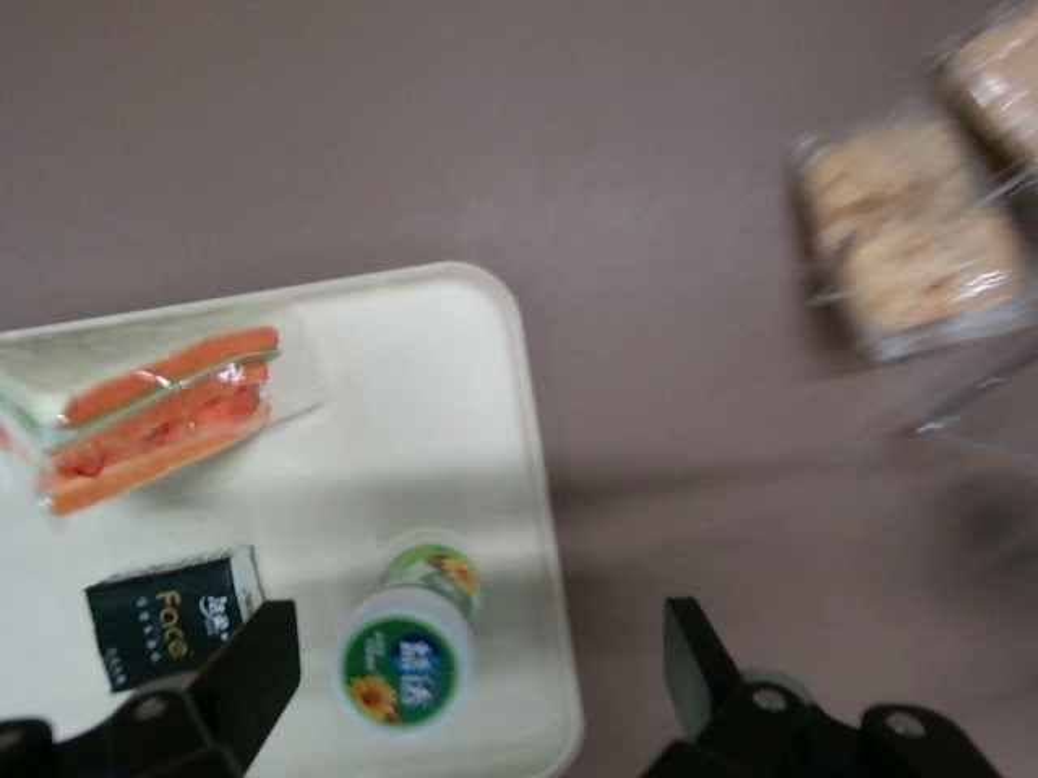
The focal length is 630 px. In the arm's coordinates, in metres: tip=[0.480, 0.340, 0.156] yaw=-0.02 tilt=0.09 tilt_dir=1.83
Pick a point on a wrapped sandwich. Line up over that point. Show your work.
Wrapped sandwich: pixel (154, 407)
Going straight down, the gripper lands at: (516, 479)
Gap right in the image: about -0.143 m
Gap up in the image: about 0.043 m
Image right, in the arm's axes = (cos(yaw), sin(yaw)) = (cos(-0.02), sin(-0.02)) = (1.000, -0.020)
Image up, in the arm's axes = (-sin(yaw), cos(yaw)) = (0.020, 1.000)
Move = gap right * image right + gap up * image up = -0.143 * (1.000, -0.020) + 0.043 * (0.020, 1.000) = (-0.142, 0.046) m
Target = tip + move = (0.480, 0.340) + (-0.142, 0.046) = (0.338, 0.386) m
Distance to move = sqrt((-0.142)^2 + 0.046^2) = 0.149 m
Lined up before the move (within 0.02 m)? 0.149 >= 0.02, so no
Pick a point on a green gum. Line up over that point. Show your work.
Green gum: pixel (407, 657)
Going straight down, the gripper lands at: (516, 479)
Gap right in the image: about -0.039 m
Gap up in the image: about -0.054 m
Image right, in the arm's axes = (cos(yaw), sin(yaw)) = (cos(-0.02), sin(-0.02)) = (1.000, -0.020)
Image up, in the arm's axes = (-sin(yaw), cos(yaw)) = (0.020, 1.000)
Move = gap right * image right + gap up * image up = -0.039 * (1.000, -0.020) + (-0.054) * (0.020, 1.000) = (-0.040, -0.053) m
Target = tip + move = (0.480, 0.340) + (-0.040, -0.053) = (0.440, 0.287) m
Distance to move = sqrt((-0.040)^2 + (-0.053)^2) = 0.066 m
Lined up before the move (within 0.02 m)? 0.066 >= 0.02, so no
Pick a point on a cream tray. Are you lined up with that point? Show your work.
Cream tray: pixel (424, 373)
Going straight down, the gripper lands at: (516, 479)
Gap right in the image: about -0.046 m
Gap up in the image: about 0.054 m
Image right, in the arm's axes = (cos(yaw), sin(yaw)) = (cos(-0.02), sin(-0.02)) = (1.000, -0.020)
Image up, in the arm's axes = (-sin(yaw), cos(yaw)) = (0.020, 1.000)
Move = gap right * image right + gap up * image up = -0.046 * (1.000, -0.020) + 0.054 * (0.020, 1.000) = (-0.045, 0.055) m
Target = tip + move = (0.480, 0.340) + (-0.045, 0.055) = (0.435, 0.395) m
Distance to move = sqrt((-0.045)^2 + 0.055^2) = 0.071 m
Lined up (within 0.02 m)? 0.071 >= 0.02, so no
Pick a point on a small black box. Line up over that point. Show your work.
Small black box: pixel (171, 613)
Going straight down, the gripper lands at: (516, 479)
Gap right in the image: about -0.166 m
Gap up in the image: about -0.058 m
Image right, in the arm's axes = (cos(yaw), sin(yaw)) = (cos(-0.02), sin(-0.02)) = (1.000, -0.020)
Image up, in the arm's axes = (-sin(yaw), cos(yaw)) = (0.020, 1.000)
Move = gap right * image right + gap up * image up = -0.166 * (1.000, -0.020) + (-0.058) * (0.020, 1.000) = (-0.167, -0.055) m
Target = tip + move = (0.480, 0.340) + (-0.167, -0.055) = (0.313, 0.285) m
Distance to move = sqrt((-0.167)^2 + (-0.055)^2) = 0.176 m
Lined up before the move (within 0.02 m)? 0.176 >= 0.02, so no
